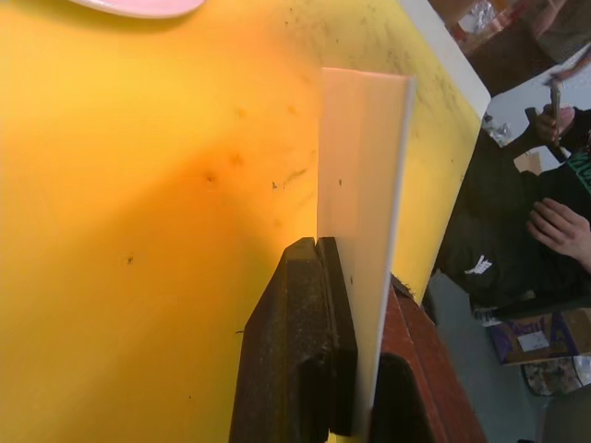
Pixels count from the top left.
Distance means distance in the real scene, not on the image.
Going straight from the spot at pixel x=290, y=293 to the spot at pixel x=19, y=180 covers 71 mm.
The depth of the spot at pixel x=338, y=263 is 76 mm.
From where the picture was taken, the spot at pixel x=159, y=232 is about 105 mm away.
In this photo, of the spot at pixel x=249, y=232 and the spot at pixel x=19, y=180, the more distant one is the spot at pixel x=249, y=232.
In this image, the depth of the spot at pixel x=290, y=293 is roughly 70 mm.
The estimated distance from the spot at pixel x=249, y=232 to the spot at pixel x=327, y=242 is 47 mm.
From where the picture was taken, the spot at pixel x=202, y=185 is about 121 mm away.
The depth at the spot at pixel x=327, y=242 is 87 mm.
